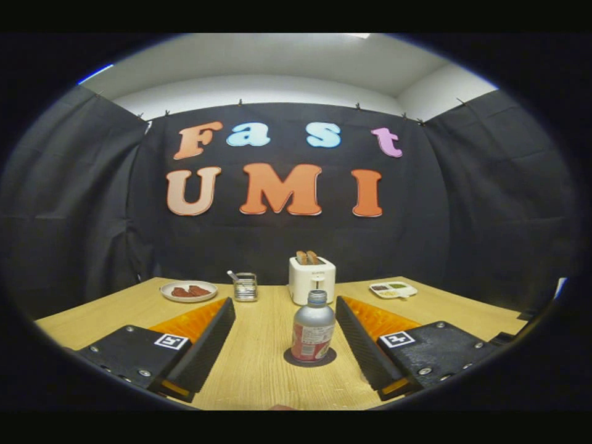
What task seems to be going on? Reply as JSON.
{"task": "grasping the bottle"}

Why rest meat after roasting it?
Resting lets the juices redistribute so the meat stays moist when cut.

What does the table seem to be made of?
The table seems to be made of light-coloured wood.

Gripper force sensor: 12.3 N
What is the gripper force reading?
12.3 N

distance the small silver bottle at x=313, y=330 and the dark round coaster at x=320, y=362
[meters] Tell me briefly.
Straight line: 0.112 meters.

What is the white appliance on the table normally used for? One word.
Toasting

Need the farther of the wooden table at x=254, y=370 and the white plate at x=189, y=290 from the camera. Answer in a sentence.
The white plate lies farther out.

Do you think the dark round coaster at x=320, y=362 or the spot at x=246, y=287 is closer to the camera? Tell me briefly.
Looks like the dark round coaster.

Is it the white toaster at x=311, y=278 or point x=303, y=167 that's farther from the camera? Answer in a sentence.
The more distant is point x=303, y=167.

